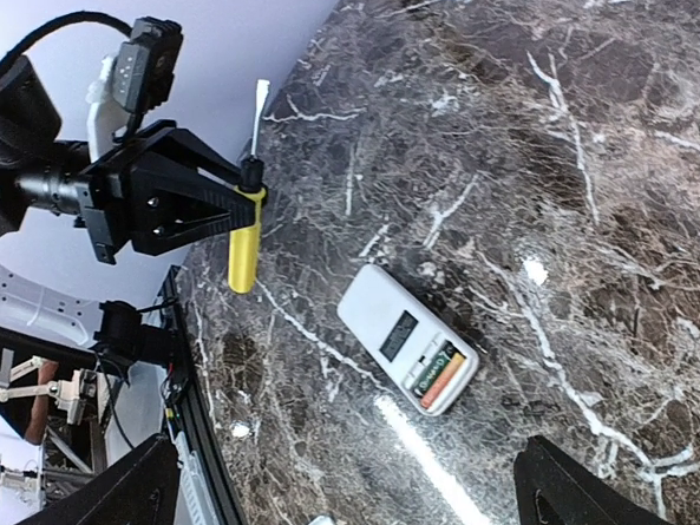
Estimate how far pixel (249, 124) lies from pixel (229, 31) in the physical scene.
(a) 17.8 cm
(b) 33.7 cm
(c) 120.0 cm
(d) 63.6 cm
(a) 17.8 cm

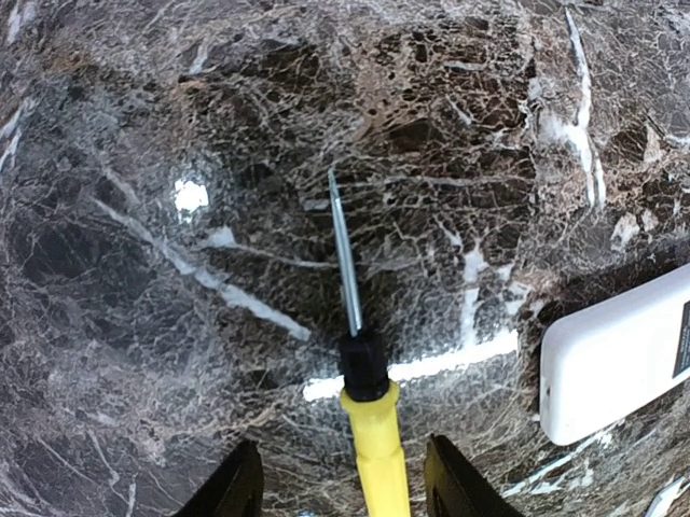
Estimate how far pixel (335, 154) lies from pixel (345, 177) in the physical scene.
0.7 cm

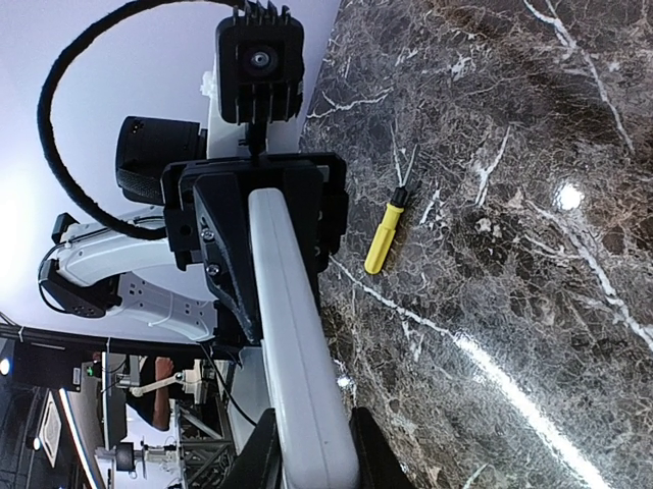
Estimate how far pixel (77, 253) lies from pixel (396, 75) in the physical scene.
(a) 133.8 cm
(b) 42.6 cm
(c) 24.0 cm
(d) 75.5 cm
(b) 42.6 cm

